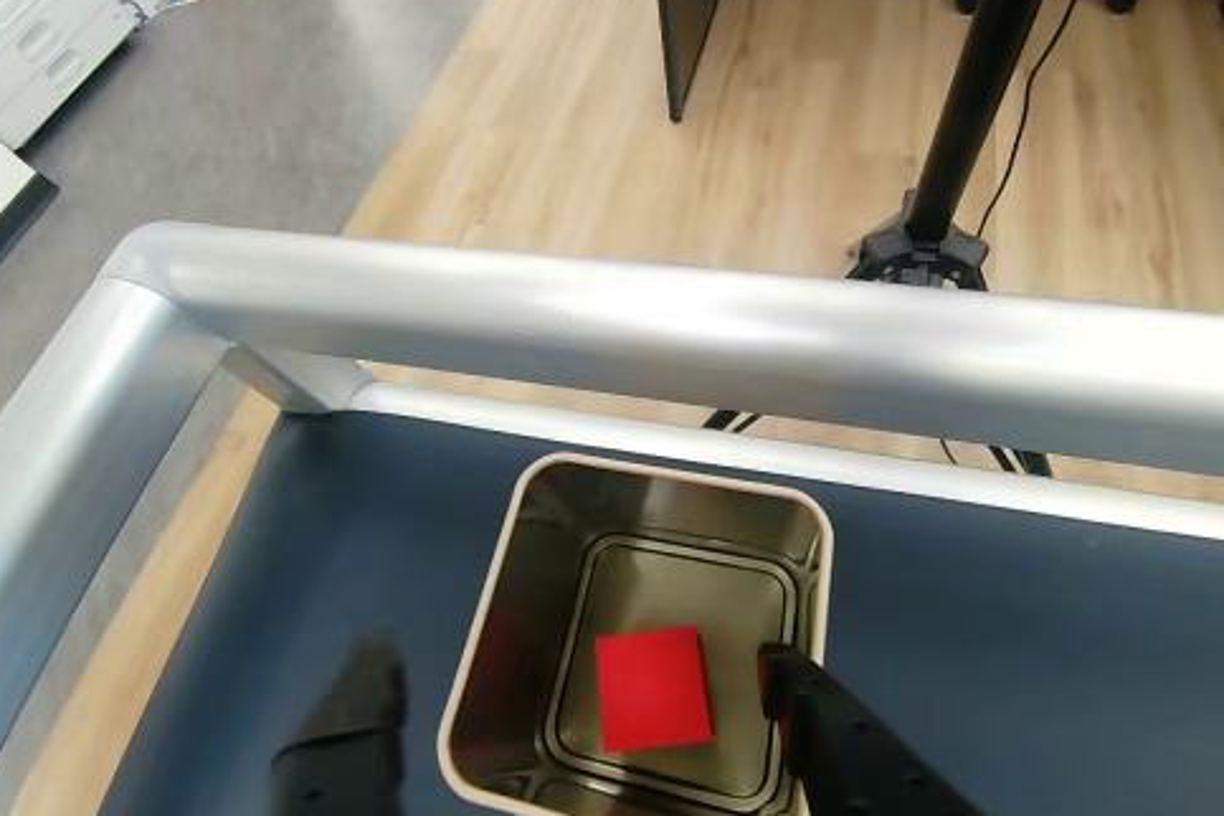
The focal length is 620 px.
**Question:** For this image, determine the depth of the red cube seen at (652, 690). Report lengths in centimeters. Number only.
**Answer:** 17.4

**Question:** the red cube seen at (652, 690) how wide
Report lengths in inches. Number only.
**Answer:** 1.2

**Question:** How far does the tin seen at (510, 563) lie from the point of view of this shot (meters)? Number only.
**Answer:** 0.149

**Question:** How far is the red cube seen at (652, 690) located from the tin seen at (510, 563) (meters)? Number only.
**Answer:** 0.059

